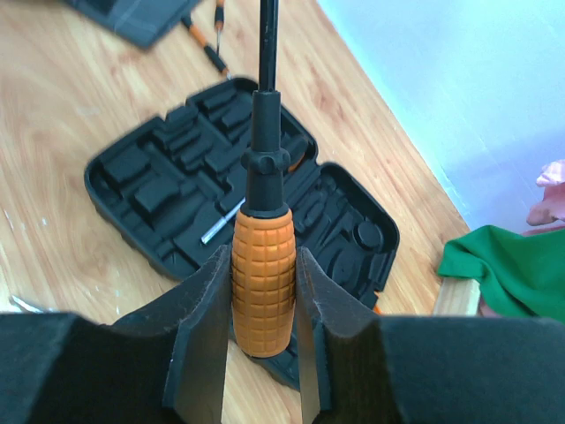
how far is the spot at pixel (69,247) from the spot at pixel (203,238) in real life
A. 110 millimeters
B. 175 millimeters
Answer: A
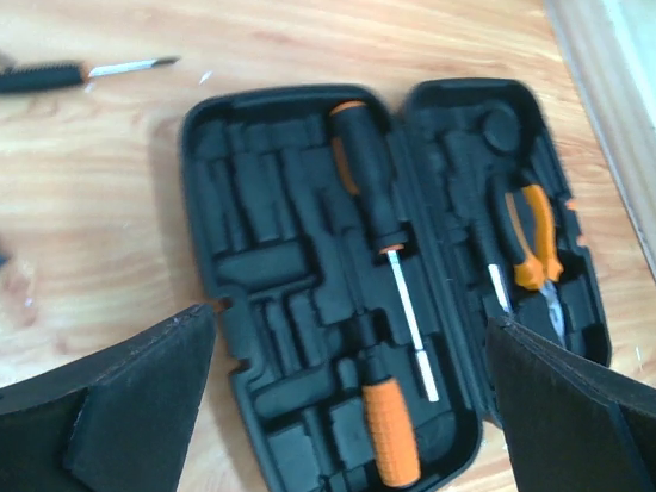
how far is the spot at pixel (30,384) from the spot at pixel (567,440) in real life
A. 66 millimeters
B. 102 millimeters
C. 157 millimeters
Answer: B
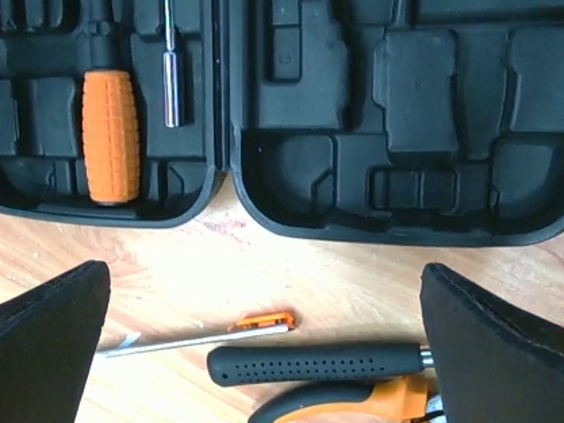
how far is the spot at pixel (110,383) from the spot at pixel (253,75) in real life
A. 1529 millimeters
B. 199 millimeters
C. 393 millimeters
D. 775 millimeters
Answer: B
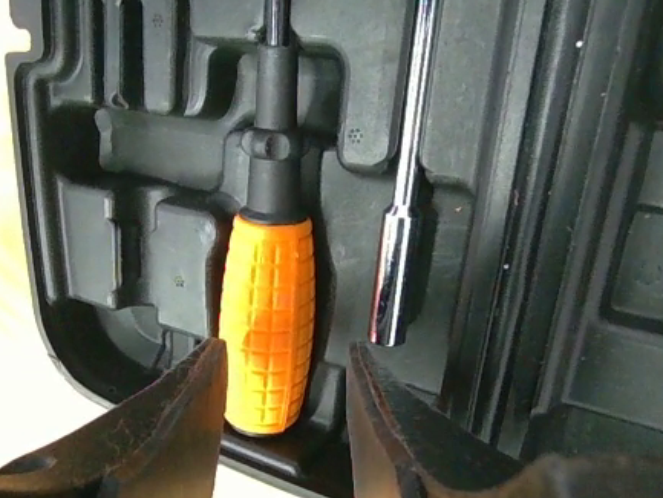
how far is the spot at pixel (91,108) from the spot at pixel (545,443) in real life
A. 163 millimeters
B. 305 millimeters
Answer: A
